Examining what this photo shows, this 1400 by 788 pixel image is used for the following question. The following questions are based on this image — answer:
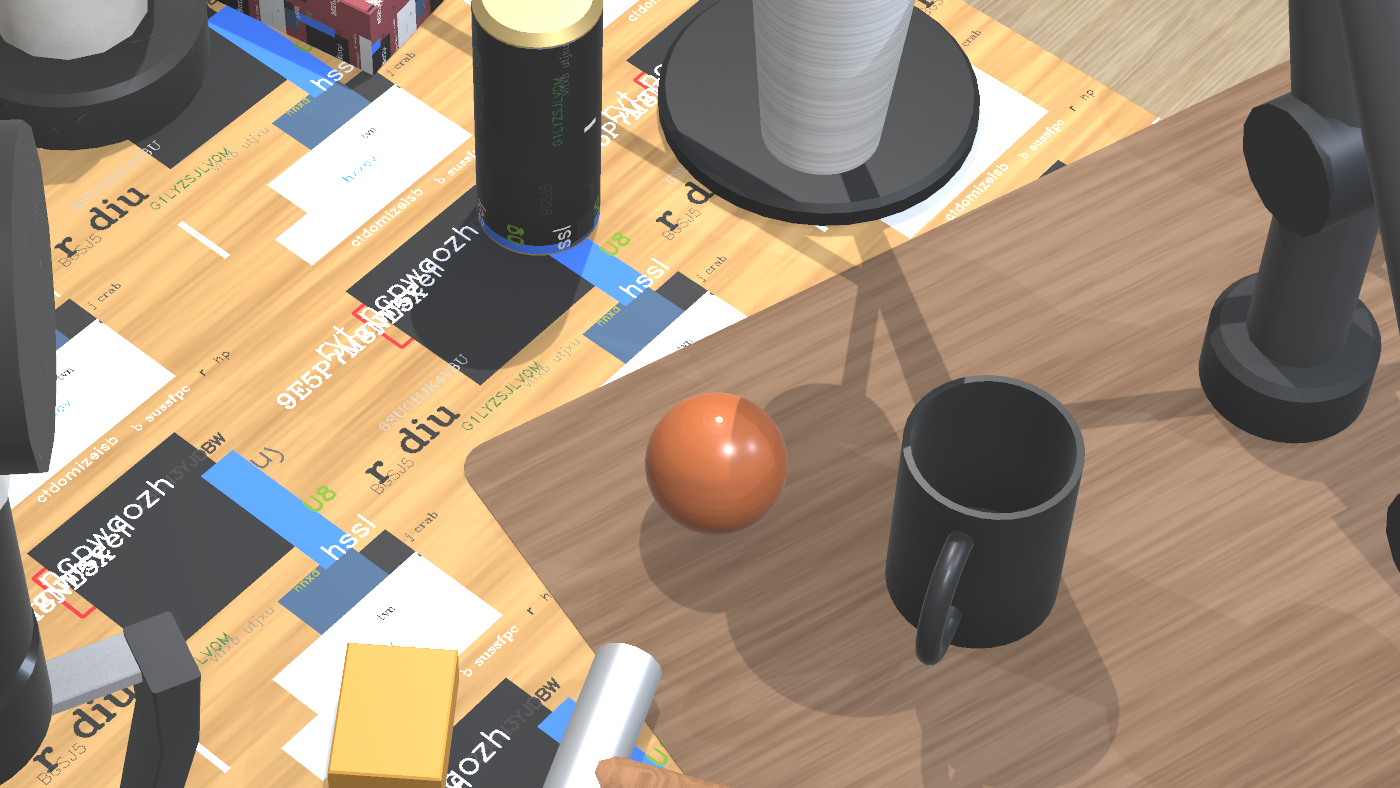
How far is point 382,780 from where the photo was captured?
4.055ft

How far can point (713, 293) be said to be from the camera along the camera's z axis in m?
1.413

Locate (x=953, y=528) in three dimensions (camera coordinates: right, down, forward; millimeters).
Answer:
(95, 50, 1248)

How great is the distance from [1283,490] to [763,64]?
0.285 m

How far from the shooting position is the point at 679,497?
130.0 cm

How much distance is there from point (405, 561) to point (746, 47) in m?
0.308

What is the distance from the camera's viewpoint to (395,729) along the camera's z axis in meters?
1.246

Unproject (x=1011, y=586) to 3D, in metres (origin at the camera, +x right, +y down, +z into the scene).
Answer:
(0.119, 0.074, 1.273)

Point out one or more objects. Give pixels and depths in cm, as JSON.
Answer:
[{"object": "can", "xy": [537, 121], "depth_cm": 135.3}, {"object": "ball", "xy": [716, 463], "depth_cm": 129.2}]

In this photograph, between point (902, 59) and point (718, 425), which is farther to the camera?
point (902, 59)

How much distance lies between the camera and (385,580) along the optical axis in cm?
131.5

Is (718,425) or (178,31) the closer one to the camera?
(718,425)

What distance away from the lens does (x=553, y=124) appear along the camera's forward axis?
4.447 ft

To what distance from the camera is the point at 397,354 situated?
138.7cm

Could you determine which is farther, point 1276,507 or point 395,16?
point 395,16

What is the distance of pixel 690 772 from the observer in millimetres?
1264

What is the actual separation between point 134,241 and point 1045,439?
406mm

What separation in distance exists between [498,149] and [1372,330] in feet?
1.204
